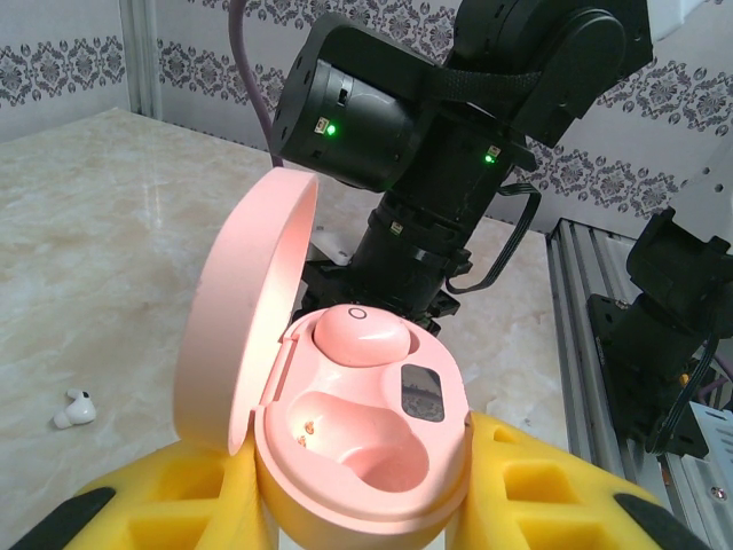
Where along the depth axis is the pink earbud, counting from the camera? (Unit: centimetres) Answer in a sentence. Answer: It's about 9.5 centimeters away.
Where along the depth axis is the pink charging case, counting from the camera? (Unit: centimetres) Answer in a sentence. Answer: Its depth is about 8.6 centimeters.
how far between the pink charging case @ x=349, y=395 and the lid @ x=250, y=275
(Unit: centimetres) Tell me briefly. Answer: Straight line: 3.4 centimeters.
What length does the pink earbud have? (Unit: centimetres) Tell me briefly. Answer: Estimated 2.1 centimeters.
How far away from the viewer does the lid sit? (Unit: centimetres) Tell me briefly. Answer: Close to 6.5 centimeters.
